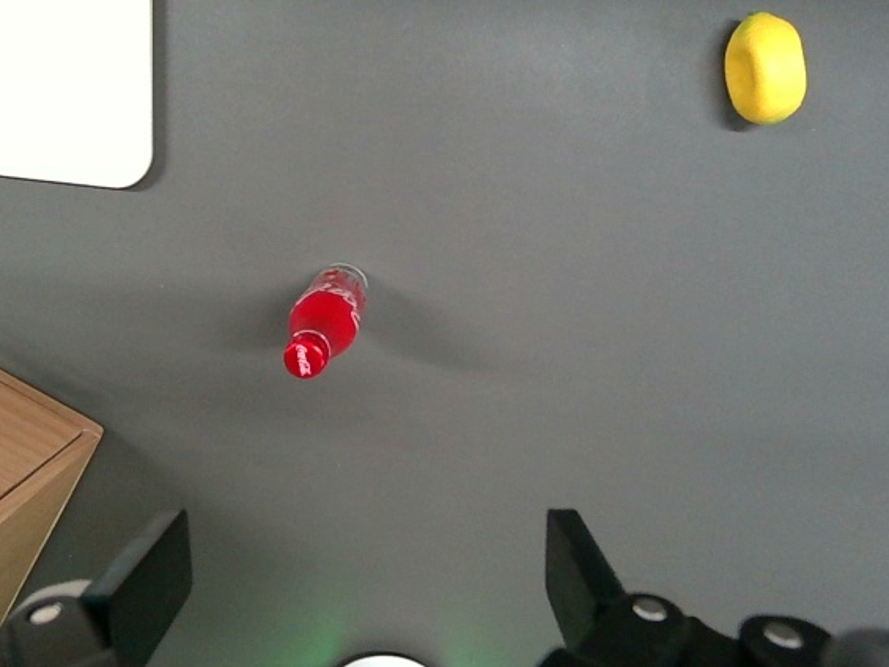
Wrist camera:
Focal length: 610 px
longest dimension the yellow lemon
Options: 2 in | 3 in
3 in
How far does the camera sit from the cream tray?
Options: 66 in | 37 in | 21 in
21 in
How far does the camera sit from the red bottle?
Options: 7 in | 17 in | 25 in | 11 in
17 in
